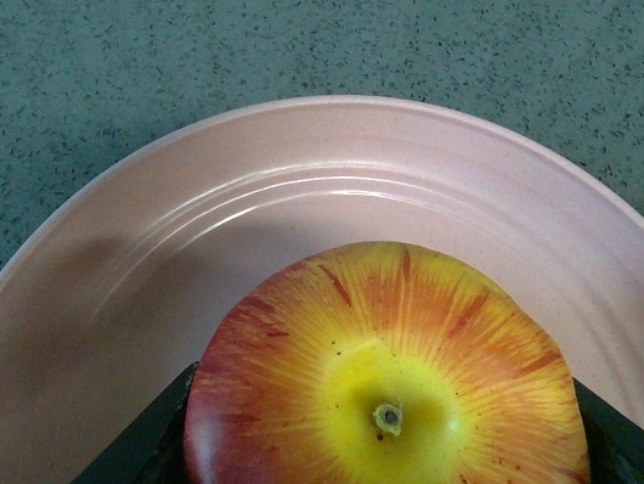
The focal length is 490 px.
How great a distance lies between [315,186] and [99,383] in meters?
0.084

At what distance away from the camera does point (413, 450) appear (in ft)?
0.224

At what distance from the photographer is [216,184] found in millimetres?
145

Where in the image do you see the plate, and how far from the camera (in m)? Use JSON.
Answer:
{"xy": [295, 175], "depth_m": 0.152}

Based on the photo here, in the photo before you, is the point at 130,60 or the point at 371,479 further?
the point at 130,60

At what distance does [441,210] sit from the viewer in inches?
6.06

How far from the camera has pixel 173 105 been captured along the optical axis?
181 mm

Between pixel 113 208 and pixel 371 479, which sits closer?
pixel 371 479

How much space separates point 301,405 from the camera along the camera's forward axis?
2.74 inches

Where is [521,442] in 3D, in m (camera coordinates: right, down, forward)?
(0.029, 0.029, 0.069)

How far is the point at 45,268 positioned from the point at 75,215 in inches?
0.60

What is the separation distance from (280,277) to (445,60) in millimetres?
153

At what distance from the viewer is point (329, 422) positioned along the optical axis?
0.226 ft

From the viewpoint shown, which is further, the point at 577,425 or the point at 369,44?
the point at 369,44

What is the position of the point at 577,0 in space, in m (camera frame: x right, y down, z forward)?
(0.116, -0.109, 0.224)

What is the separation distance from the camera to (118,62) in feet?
0.622

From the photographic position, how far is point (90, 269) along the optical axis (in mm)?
130

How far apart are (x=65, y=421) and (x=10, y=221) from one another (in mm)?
73
